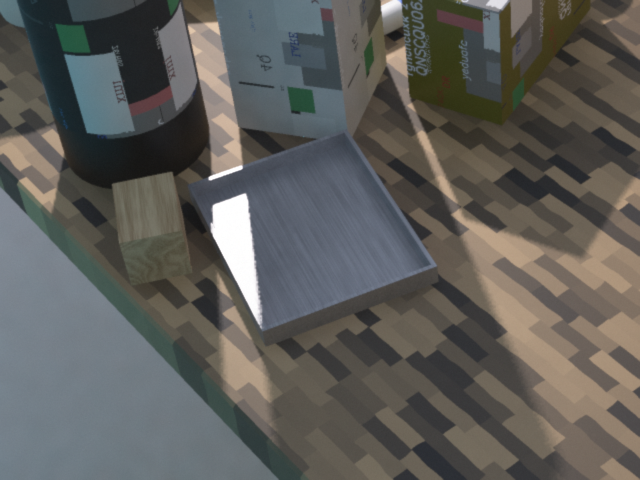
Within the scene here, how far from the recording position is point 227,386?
748 mm

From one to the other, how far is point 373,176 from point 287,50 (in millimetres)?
86

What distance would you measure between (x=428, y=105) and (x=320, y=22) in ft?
0.352

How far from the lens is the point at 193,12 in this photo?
97.5 cm

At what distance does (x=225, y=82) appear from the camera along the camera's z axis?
920mm

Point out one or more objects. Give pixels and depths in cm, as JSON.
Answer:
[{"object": "block", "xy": [151, 228], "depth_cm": 78.7}]

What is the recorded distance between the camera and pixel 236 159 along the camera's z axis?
2.848 feet

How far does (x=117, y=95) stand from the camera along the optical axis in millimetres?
810

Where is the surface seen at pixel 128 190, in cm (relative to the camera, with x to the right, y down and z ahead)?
(-10.5, -2.7, 81.0)

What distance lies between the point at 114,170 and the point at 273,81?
0.343 ft

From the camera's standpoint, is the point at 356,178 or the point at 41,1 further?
the point at 356,178

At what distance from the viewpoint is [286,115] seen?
0.866 meters

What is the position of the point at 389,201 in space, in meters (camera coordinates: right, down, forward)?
(0.038, -0.021, 0.812)

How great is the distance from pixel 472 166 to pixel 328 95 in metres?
0.091

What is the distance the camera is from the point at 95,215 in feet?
2.780

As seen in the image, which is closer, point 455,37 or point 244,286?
point 244,286

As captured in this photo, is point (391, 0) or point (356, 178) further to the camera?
point (391, 0)

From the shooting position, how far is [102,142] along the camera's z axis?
83.5cm
